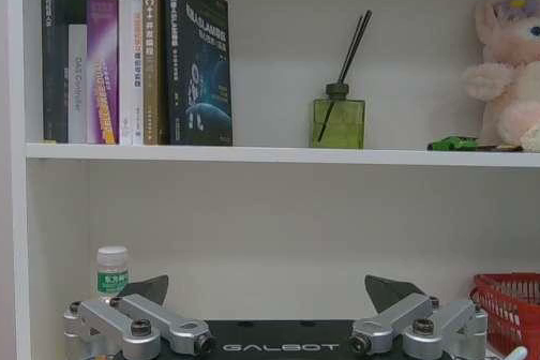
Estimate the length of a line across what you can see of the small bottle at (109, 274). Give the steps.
Actual size ≈ 4.1 cm
Endpoints: (96, 274), (128, 274)
Size in pixels = 128 - 96 = 32 px
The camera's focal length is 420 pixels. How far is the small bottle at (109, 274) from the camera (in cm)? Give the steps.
Distance from the camera = focal length × actual size / size in pixels = 420 × 4.1 / 32 = 53.8 cm
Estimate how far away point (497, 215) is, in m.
0.797
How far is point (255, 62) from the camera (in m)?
0.751
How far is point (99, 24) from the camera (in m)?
0.574
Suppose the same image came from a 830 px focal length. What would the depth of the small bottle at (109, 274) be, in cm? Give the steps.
Distance from the camera = focal length × actual size / size in pixels = 830 × 4.1 / 32 = 106.3 cm
